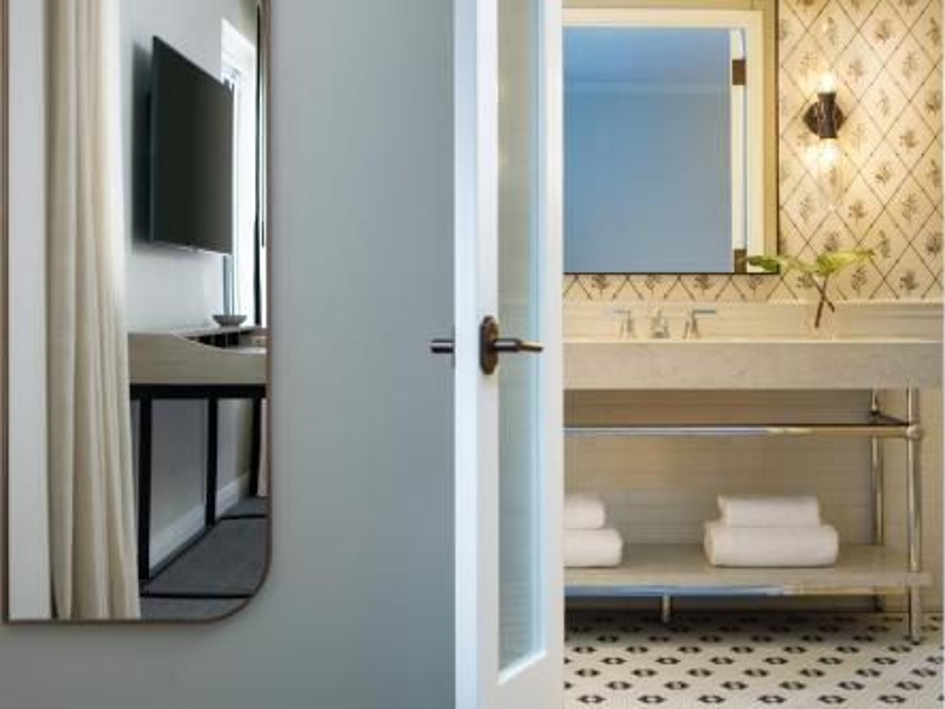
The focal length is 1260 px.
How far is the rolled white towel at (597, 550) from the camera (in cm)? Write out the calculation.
Endpoints: (563, 548), (623, 547)
True span ~ 17.1 cm
Apparent span = sqrt((623 - 563)**2 + (548 - 547)**2) = 60 px
Depth = focal length * true span / apparent span = 1260 * 17.1 / 60 = 359.1 cm
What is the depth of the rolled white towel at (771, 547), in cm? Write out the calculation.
Endpoints: (703, 544), (840, 546)
True span ~ 39.4 cm
Apparent span = sqrt((840 - 703)**2 + (546 - 544)**2) = 137 px
Depth = focal length * true span / apparent span = 1260 * 39.4 / 137 = 362.4 cm
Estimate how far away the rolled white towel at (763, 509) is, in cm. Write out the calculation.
Endpoints: (718, 510), (820, 511)
True span ~ 29.7 cm
Apparent span = sqrt((820 - 718)**2 + (511 - 510)**2) = 102 px
Depth = focal length * true span / apparent span = 1260 * 29.7 / 102 = 366.9 cm
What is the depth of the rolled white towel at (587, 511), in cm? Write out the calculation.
Endpoints: (563, 511), (605, 511)
True span ~ 12.3 cm
Apparent span = 605 - 563 = 42 px
Depth = focal length * true span / apparent span = 1260 * 12.3 / 42 = 369.0 cm
